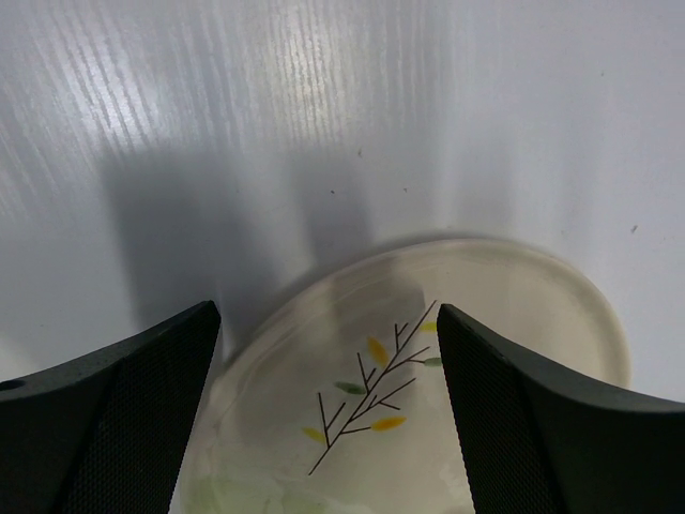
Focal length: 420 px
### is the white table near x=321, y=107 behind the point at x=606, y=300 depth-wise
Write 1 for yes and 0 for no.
0

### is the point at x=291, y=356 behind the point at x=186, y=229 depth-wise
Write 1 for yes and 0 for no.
1

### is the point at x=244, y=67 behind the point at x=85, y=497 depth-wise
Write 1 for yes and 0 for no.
1

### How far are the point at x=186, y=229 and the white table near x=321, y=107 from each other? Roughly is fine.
6 centimeters

